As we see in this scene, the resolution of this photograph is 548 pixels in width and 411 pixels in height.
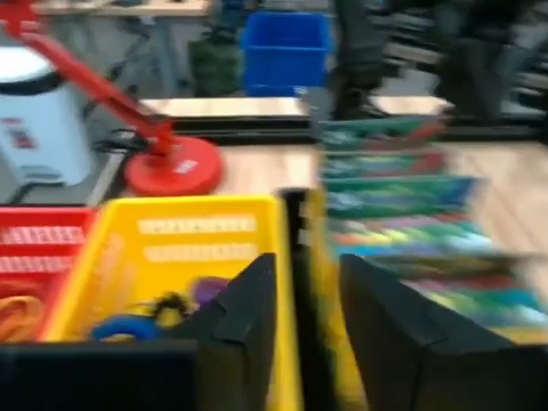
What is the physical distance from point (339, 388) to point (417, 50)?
0.310 meters

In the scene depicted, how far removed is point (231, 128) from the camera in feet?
2.205

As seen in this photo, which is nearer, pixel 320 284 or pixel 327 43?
pixel 320 284

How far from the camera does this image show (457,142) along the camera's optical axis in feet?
2.189

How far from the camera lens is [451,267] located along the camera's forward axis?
14.4 centimetres

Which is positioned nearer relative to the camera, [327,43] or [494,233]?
[494,233]

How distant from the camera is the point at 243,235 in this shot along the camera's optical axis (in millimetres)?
258

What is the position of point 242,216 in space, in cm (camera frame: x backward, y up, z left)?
(-25.0, -0.7, 2.1)

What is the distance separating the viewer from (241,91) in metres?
2.640

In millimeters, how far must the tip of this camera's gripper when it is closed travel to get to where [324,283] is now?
58

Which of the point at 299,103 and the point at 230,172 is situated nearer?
the point at 230,172

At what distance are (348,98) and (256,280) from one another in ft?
1.945

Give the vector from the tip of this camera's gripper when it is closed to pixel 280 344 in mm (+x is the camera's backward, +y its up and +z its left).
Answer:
(-60, -44, 8)

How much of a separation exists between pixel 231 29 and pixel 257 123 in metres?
1.933

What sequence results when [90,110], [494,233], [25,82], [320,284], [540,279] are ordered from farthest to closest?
[90,110] → [25,82] → [494,233] → [540,279] → [320,284]

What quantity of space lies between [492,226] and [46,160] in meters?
1.997

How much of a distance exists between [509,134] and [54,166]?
1971 mm

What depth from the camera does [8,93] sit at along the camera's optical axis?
1583mm

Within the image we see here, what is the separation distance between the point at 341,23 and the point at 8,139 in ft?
5.945

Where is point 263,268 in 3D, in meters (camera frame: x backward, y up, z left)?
(-0.093, -0.016, 0.003)

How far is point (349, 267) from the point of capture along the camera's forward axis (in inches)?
3.70

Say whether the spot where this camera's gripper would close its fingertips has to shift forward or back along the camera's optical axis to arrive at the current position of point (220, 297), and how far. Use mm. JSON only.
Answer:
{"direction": "back", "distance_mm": 32}

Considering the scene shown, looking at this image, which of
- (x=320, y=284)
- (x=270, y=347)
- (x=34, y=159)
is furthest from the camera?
(x=34, y=159)

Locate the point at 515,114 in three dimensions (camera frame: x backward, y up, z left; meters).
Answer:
(-0.694, 0.172, -0.458)

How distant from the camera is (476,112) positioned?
312 millimetres

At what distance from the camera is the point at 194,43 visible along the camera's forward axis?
8.035ft

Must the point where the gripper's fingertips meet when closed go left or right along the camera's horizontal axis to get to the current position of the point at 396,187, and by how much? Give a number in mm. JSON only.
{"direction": "right", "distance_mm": 47}
